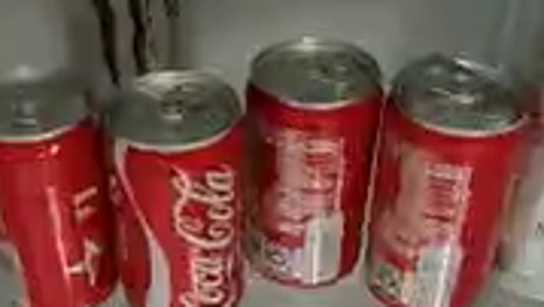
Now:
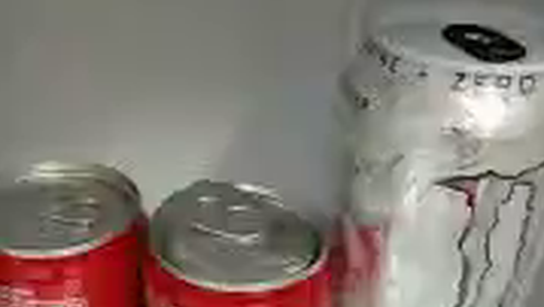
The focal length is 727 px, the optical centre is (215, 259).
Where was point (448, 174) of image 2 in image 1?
out of view
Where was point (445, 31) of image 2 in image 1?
out of view
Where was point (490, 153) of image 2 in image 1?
out of view
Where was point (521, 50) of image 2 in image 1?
out of view
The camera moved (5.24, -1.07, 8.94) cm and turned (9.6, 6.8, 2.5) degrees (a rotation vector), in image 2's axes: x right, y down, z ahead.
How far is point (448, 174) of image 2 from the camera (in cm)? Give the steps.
Same point in image 1: out of view, so can't triangulate
Estimated depth ≈ 18.7 cm
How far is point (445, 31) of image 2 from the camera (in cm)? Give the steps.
Same point in image 1: out of view, so can't triangulate
Estimated depth ≈ 19.8 cm
